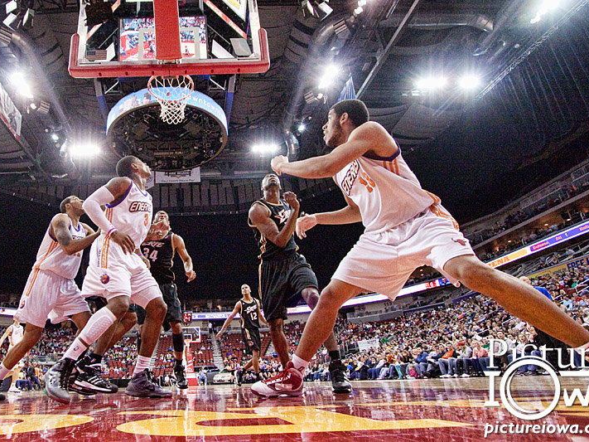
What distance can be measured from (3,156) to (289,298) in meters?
15.0

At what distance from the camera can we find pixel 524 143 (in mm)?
16254

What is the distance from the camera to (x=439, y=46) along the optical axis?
1091 centimetres

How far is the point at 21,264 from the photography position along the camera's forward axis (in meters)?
22.9

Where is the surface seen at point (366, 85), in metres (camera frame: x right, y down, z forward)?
(2.03, -3.80, 10.99)

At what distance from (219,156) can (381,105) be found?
23.2 feet

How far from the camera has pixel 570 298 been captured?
493 inches

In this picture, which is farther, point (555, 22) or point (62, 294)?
point (555, 22)

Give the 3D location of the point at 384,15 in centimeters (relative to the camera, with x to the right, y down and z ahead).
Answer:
(206, -470, 892)

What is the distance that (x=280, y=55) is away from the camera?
11.7 meters

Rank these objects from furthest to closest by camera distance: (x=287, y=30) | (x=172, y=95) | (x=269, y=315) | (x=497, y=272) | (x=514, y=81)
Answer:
(x=514, y=81), (x=287, y=30), (x=172, y=95), (x=269, y=315), (x=497, y=272)

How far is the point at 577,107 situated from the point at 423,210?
15.3 metres

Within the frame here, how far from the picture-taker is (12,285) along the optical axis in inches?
912

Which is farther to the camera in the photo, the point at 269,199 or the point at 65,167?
the point at 65,167

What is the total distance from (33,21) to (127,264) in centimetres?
990

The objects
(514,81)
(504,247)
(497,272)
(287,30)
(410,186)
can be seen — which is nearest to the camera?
(497,272)

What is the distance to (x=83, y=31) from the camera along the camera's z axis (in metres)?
5.10

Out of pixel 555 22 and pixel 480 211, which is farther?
pixel 480 211

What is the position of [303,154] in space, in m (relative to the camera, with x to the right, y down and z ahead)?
(0.34, -2.51, 14.75)

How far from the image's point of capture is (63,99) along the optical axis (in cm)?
1263

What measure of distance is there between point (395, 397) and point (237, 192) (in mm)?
20631

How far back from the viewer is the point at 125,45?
5160 millimetres

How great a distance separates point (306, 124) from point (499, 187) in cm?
1556
